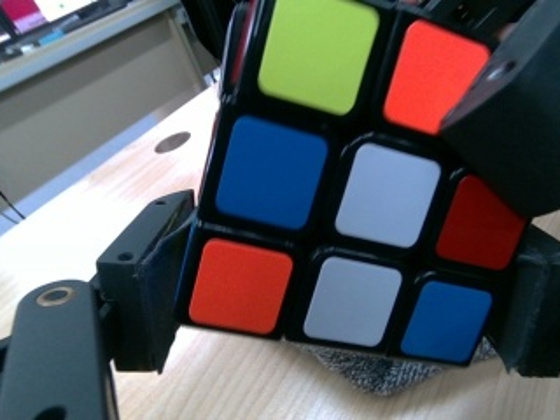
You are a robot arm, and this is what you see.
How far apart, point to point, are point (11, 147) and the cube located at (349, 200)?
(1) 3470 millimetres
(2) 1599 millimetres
2
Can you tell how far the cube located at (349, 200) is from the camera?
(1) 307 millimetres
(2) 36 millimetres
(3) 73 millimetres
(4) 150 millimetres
3
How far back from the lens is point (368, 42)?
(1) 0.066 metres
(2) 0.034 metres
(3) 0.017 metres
1
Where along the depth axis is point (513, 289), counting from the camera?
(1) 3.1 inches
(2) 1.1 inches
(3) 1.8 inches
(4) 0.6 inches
1
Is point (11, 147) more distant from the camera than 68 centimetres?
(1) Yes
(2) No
1
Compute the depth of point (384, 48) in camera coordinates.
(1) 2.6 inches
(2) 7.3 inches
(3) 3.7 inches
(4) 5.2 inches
1
